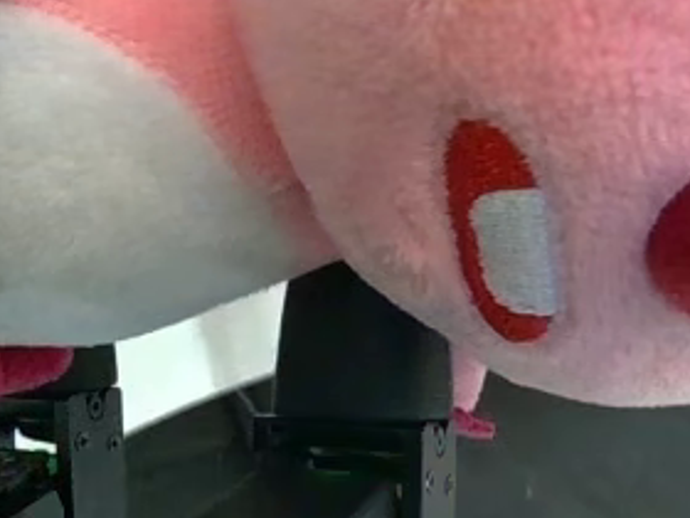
From where this photo was taken, how far away is the surface at [550, 403]?
A: 20 cm B: 40 cm C: 156 cm D: 79 cm
D: 79 cm
Figure out whether the surface at [230, 336] or the surface at [649, 472] is nearer the camera.
A: the surface at [230, 336] B: the surface at [649, 472]
A: the surface at [230, 336]
how far away is the surface at [402, 405] from the camera in this shot
A: 3 cm B: 7 cm C: 13 cm
C: 13 cm
Tell me how far it is between the surface at [402, 405] and the surface at [550, 403].
A: 68 cm B: 39 cm C: 13 cm D: 22 cm
A: 68 cm
